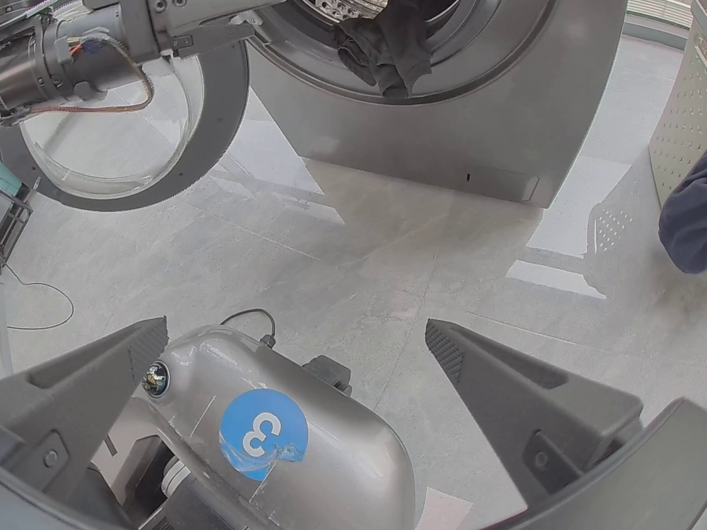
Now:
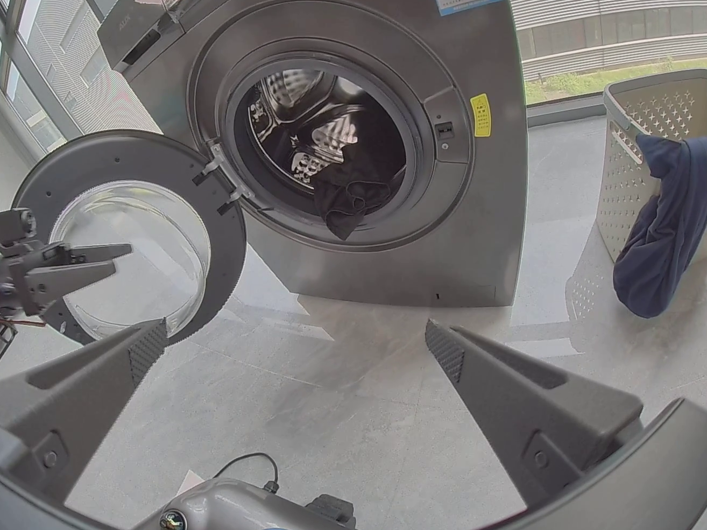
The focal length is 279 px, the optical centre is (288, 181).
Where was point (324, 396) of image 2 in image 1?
[323, 271]
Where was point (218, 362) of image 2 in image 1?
[215, 227]
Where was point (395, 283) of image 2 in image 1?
[422, 152]
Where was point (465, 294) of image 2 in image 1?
[500, 180]
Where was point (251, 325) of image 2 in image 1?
[252, 190]
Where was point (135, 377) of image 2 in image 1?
on the gripper
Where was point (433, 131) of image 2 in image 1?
out of view
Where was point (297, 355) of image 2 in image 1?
[298, 224]
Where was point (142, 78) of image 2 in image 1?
out of view
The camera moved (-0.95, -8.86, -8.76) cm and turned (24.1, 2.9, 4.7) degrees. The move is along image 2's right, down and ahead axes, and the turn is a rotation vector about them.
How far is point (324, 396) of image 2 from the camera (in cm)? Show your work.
In image 1: (323, 271)
Lens distortion: too large to triangulate
Depth ≈ 53.0 cm
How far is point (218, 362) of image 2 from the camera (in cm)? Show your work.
In image 1: (215, 227)
Lens distortion: too large to triangulate
Depth ≈ 72.6 cm
